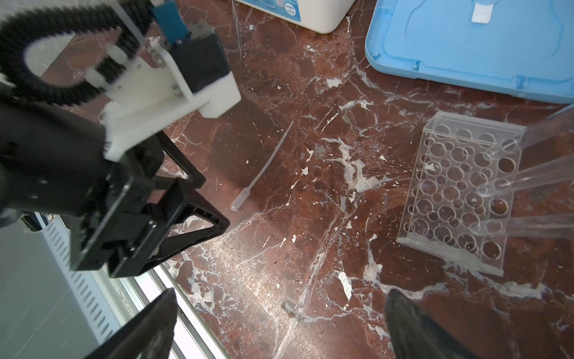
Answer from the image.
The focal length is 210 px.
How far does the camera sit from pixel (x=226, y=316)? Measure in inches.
The depth is 10.0in.

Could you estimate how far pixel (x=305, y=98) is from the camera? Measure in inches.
Around 11.6in.

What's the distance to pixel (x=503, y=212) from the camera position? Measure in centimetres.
Looks like 21.3cm.

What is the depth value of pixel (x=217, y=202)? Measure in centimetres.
28.8cm or so.

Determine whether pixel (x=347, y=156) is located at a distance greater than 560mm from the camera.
no

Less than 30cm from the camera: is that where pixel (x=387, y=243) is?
yes

